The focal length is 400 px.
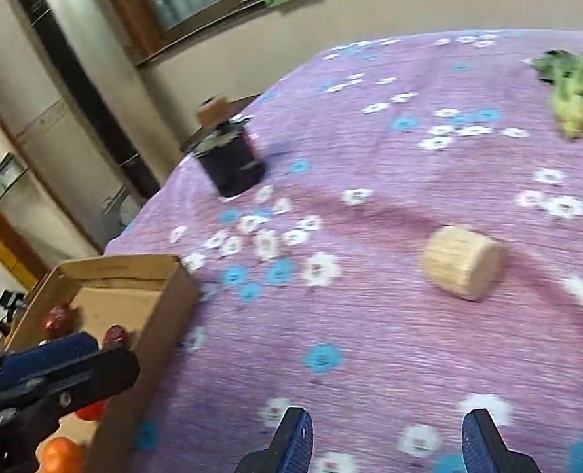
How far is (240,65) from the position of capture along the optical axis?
1.64 m

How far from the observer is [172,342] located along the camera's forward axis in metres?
0.27

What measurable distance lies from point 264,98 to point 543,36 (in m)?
0.40

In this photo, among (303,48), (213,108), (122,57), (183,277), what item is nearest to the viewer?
(183,277)

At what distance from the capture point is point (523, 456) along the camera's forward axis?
0.07 m

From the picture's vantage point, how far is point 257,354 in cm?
23.0

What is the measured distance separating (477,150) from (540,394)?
0.20 meters

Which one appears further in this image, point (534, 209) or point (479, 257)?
point (534, 209)

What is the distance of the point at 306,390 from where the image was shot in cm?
19.5

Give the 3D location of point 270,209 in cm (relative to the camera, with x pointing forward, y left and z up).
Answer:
(33.9, 1.8, 2.3)

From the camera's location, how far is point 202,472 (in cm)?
18.6

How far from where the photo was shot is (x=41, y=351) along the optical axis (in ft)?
0.54

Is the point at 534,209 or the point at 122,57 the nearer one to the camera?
the point at 534,209

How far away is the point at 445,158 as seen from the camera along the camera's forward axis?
0.29 m

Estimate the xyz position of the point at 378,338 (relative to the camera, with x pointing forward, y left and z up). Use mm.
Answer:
(198, -44, -52)

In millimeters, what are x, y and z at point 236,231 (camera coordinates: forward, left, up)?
(328, 45, 5)

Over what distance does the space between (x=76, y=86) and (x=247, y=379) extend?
186.6 cm

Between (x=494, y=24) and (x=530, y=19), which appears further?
(x=494, y=24)

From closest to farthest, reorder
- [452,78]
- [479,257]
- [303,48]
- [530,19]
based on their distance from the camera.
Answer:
1. [479,257]
2. [452,78]
3. [530,19]
4. [303,48]

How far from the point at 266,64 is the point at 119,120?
0.73m

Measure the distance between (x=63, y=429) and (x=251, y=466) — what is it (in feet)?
0.85

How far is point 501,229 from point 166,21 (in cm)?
218.9

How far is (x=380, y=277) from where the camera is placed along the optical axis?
22.4 centimetres
